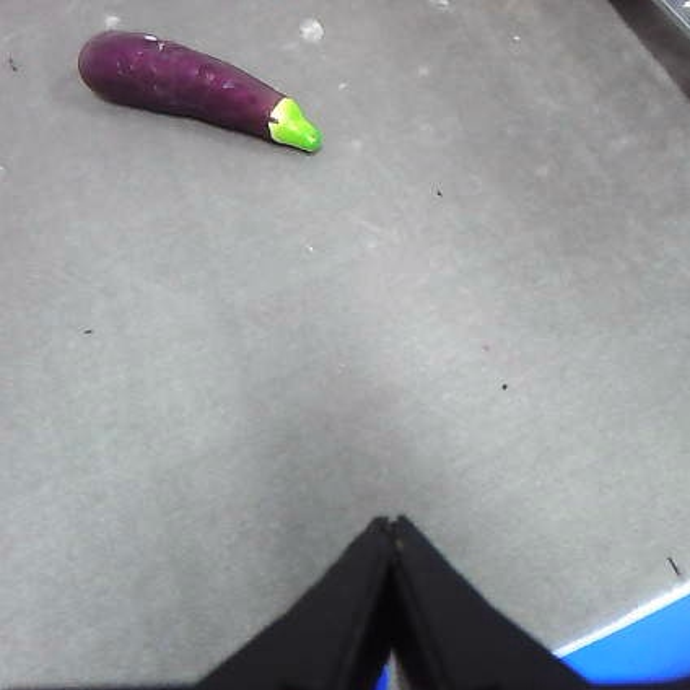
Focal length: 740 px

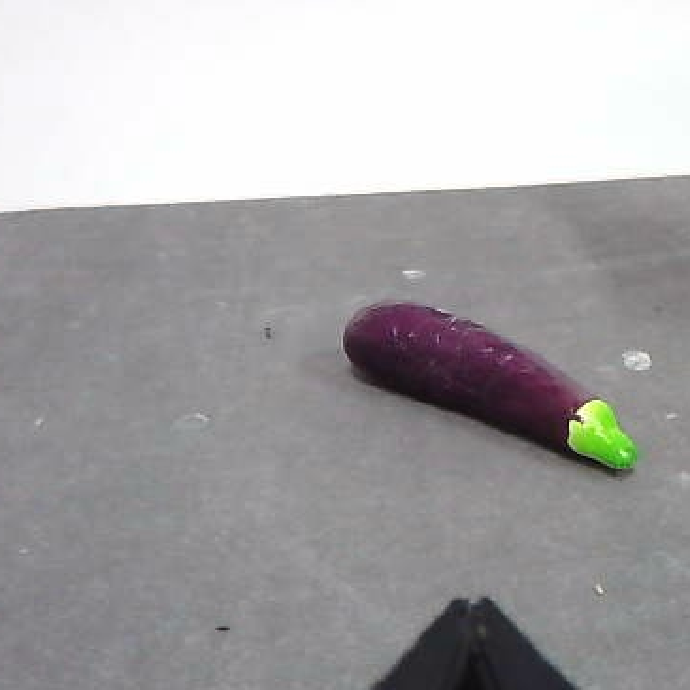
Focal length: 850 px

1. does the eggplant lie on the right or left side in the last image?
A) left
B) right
B
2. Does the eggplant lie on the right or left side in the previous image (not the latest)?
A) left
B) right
A
